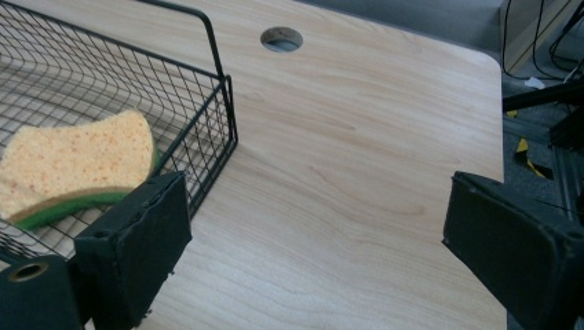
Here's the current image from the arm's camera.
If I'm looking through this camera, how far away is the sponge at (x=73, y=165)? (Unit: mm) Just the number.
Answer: 206
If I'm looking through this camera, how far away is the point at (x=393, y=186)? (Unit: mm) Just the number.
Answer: 248
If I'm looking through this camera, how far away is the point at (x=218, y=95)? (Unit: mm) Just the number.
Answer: 291
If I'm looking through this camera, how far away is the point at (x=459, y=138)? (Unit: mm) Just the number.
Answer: 281
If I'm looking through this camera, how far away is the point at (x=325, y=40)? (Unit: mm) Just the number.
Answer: 349
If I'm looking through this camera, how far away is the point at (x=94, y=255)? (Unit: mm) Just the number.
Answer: 57
